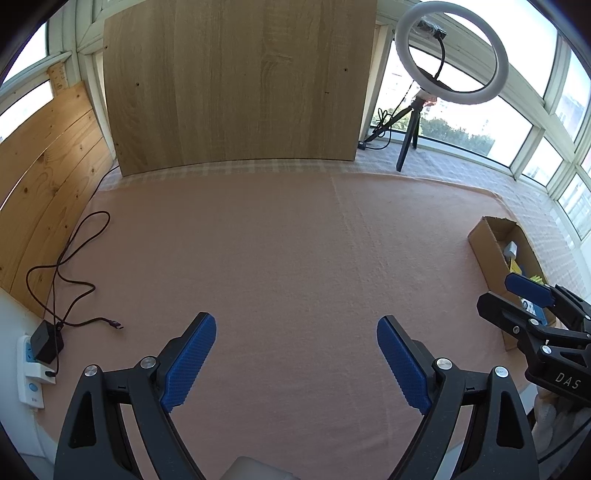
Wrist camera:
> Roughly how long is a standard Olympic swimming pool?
50 metres
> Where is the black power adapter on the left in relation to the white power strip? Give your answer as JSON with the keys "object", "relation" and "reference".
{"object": "black power adapter", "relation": "next to", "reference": "white power strip"}
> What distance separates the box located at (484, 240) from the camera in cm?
36.1 cm.
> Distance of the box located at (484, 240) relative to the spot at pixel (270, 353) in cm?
46.3 cm.
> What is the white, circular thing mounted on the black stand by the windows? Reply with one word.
Light
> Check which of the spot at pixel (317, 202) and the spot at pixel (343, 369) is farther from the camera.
The spot at pixel (317, 202).
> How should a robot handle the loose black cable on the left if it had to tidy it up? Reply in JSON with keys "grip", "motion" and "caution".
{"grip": "pinch the cable gently near its loose end", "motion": "lift slowly and lay it in loose coils", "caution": "avoid pulling on the power adapter or bending the cable sharply"}
